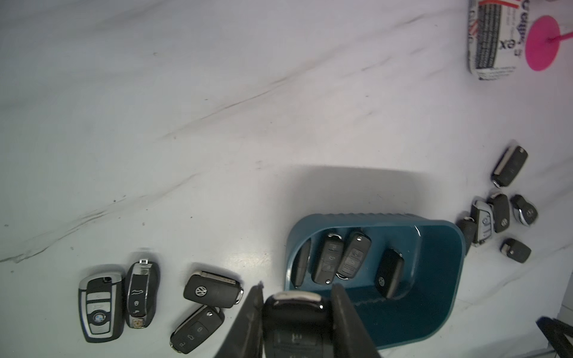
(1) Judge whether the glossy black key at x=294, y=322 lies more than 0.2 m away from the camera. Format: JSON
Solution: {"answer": false}
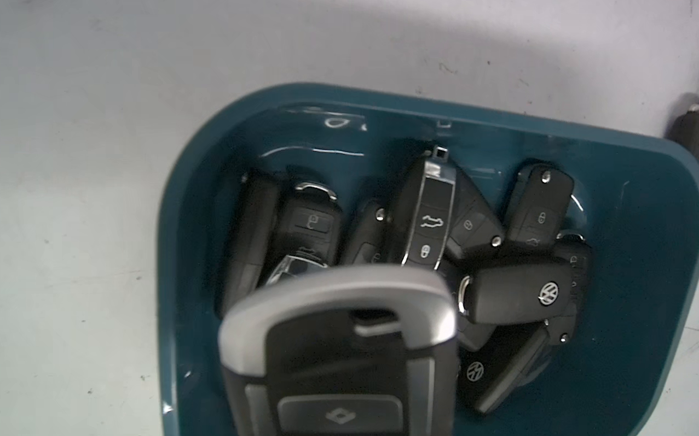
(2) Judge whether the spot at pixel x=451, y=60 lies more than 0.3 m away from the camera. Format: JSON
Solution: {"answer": false}
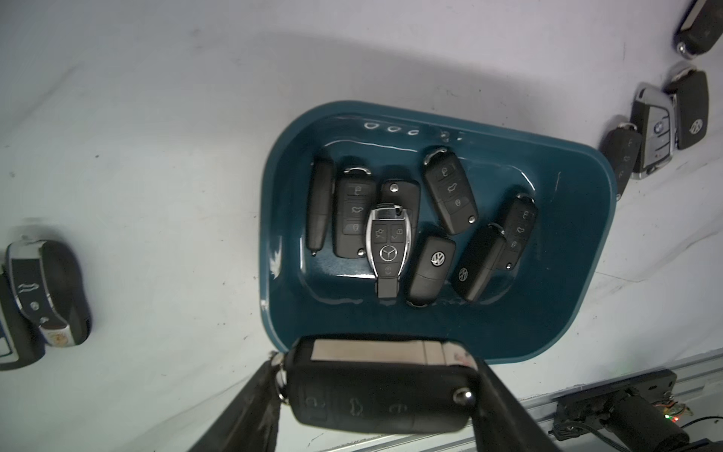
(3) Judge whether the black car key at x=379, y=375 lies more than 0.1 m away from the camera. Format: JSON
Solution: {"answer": false}
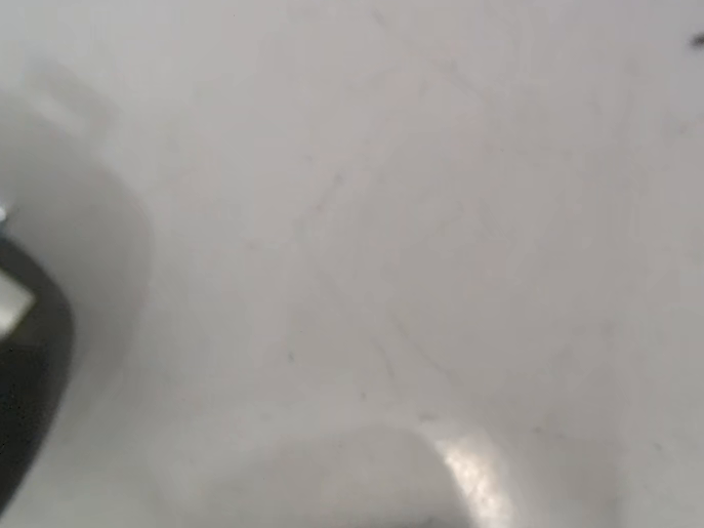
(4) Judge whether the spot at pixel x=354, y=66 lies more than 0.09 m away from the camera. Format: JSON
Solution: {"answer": false}
